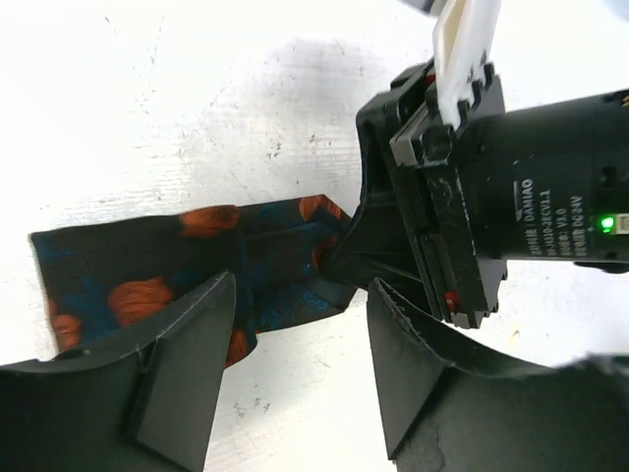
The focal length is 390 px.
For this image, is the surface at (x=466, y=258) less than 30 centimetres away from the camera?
yes
